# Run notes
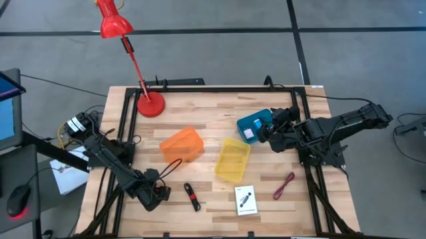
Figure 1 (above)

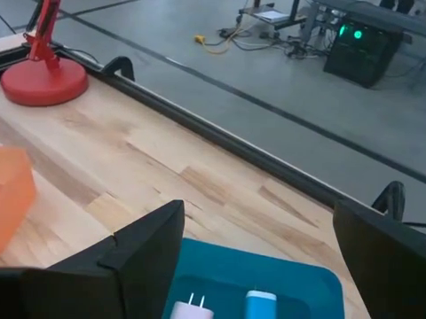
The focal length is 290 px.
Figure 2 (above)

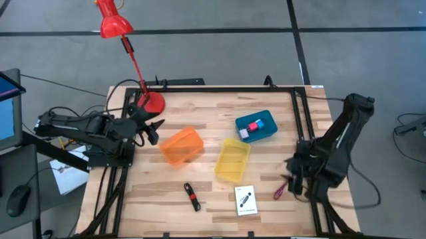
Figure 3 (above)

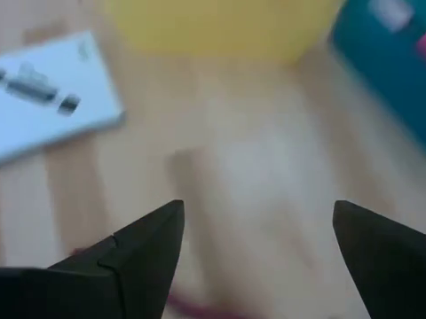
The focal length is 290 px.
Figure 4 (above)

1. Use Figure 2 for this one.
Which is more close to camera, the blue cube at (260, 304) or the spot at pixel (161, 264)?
the spot at pixel (161, 264)
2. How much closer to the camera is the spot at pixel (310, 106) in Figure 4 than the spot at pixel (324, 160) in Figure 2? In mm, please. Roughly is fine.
1506 millimetres
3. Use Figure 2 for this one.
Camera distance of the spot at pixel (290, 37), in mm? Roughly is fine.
3044 millimetres
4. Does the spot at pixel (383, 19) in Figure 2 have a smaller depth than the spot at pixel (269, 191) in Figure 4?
no
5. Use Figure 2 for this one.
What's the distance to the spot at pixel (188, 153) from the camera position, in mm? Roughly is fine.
496 millimetres
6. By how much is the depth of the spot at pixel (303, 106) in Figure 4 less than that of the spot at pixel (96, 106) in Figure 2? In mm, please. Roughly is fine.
312 millimetres
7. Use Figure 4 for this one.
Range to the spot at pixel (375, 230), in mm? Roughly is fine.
77 millimetres
